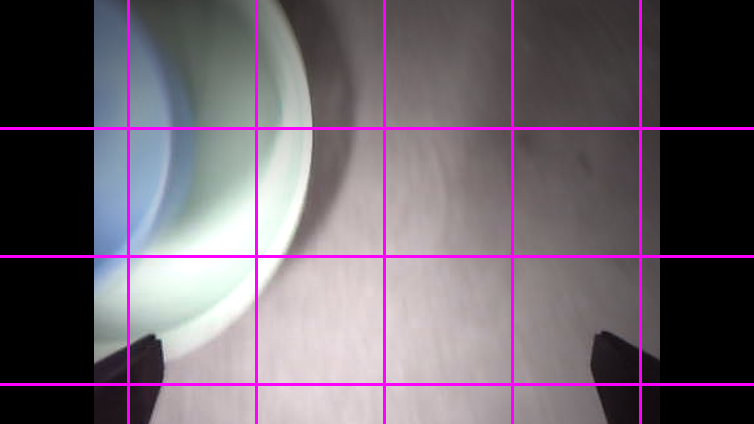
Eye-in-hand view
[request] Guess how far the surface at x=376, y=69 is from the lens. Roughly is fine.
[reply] 25cm
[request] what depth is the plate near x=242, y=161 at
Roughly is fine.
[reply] 26cm
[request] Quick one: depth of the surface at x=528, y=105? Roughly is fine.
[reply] 24cm
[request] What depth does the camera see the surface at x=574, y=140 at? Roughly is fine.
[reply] 24cm
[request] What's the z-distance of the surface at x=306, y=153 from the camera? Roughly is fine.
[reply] 25cm
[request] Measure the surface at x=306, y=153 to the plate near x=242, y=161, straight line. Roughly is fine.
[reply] 3cm
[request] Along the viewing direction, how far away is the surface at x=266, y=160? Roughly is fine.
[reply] 26cm
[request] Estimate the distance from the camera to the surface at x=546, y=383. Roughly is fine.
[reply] 25cm
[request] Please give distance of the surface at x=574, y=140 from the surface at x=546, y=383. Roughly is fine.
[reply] 10cm
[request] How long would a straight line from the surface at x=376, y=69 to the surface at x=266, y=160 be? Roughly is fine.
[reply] 6cm
